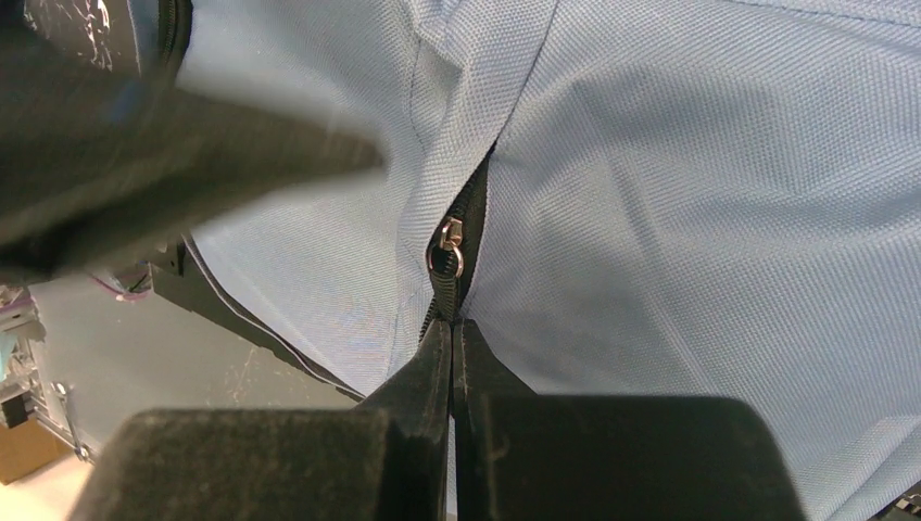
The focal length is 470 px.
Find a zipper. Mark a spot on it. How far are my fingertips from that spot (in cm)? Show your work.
Where the fingertips would meet: pixel (436, 321), depth ≈ 14.9 cm
Zipper: pixel (452, 252), depth ≈ 15.3 cm
Forward = object depth - fingertip depth = 15.3 - 14.9 = 0.4 cm
Right of the fingertips ≈ 0.5 cm
Down from the fingertips ≈ -2.2 cm
Straight-line distance = √(forward² + right² + down²) = √(0.4² + 0.5² + (-2.2)²) = 2.3 cm
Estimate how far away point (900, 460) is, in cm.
14.1
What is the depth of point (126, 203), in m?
0.099
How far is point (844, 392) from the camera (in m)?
0.129
